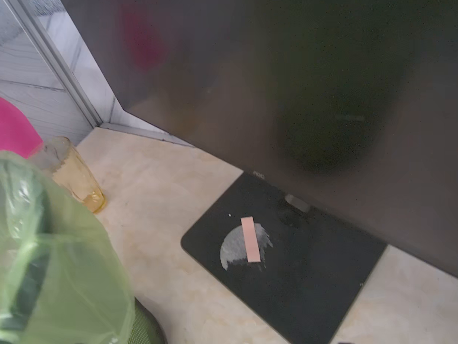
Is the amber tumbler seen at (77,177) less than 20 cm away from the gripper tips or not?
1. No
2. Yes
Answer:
1.
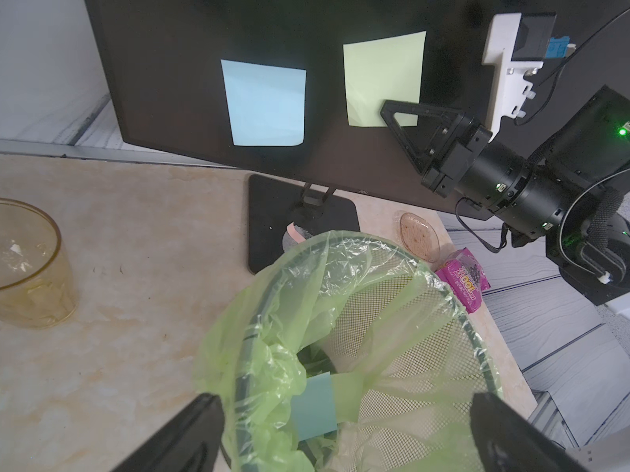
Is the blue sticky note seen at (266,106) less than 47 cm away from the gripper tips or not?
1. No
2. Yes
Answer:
2.
